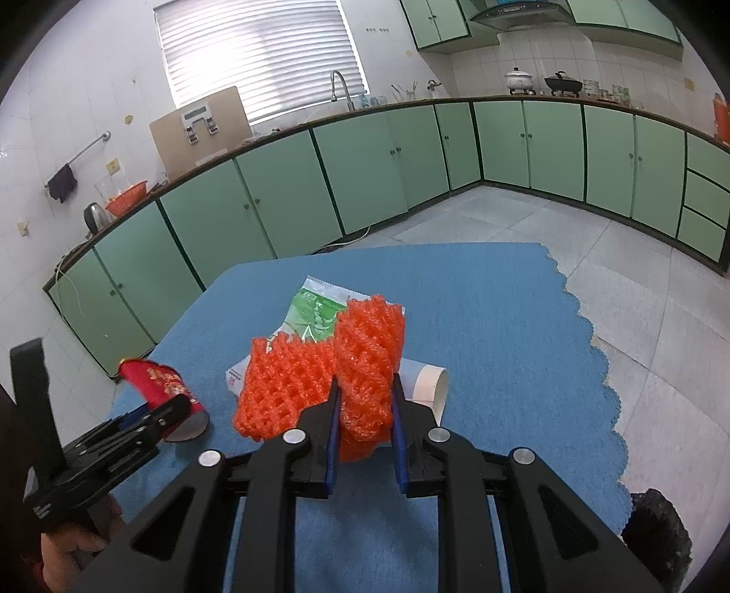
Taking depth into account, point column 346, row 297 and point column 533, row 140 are 2038 millimetres apart.
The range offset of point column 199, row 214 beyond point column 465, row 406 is 976 millimetres.
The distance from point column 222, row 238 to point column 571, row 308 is 1464 millimetres.
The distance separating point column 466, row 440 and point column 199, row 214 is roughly 1476 millimetres.
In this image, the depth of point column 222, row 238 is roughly 1277 millimetres.
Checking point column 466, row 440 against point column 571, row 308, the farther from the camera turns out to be point column 571, row 308.
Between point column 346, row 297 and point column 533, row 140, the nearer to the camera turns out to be point column 346, row 297.
